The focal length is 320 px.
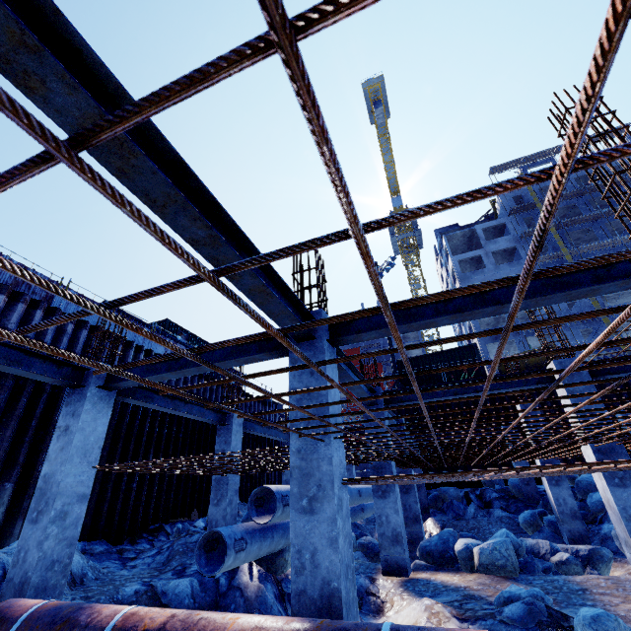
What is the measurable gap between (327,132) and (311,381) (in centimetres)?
427

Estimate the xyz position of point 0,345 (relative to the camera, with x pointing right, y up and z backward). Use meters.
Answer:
(-5.35, -0.51, -5.36)

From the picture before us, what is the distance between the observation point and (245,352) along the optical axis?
566cm

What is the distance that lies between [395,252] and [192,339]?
48.3 metres

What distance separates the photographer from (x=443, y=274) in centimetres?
5388

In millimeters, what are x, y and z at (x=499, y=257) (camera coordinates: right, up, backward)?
(24551, 7701, -42125)

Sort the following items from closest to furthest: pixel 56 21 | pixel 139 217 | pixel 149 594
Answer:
pixel 139 217
pixel 56 21
pixel 149 594

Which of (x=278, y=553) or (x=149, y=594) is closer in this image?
(x=149, y=594)

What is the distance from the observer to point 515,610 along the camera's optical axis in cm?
444

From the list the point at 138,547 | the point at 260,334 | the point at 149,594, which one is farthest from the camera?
the point at 138,547

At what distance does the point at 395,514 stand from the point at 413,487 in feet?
16.5

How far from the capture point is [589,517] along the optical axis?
12.1 metres

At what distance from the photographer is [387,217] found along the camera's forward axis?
832 millimetres

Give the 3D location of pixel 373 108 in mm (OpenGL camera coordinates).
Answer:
(9186, 32898, -50250)

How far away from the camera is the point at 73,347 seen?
426 inches

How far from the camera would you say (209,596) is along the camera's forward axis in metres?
6.63

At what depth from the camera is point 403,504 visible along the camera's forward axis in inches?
472

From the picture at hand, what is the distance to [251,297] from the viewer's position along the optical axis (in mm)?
3799

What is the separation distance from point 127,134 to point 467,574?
975 centimetres

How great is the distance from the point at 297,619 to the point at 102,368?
283cm

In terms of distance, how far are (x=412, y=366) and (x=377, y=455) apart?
1739 cm

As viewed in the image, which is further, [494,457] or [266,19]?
[494,457]

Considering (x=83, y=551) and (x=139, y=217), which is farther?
(x=83, y=551)
